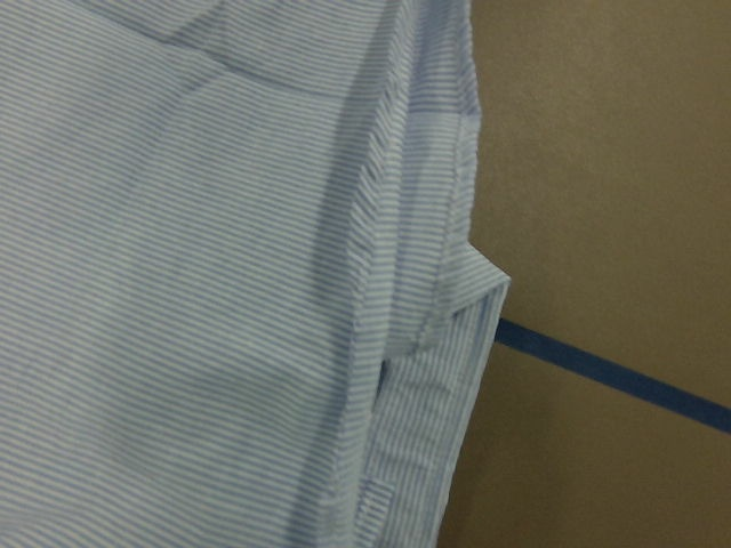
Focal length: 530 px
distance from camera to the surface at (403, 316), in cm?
19.5
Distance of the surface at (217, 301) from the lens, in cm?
19.2
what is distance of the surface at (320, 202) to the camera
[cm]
20.3
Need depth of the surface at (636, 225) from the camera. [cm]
22.9
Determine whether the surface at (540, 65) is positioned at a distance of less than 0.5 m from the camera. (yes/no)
yes
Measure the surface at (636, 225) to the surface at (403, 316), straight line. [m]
0.115
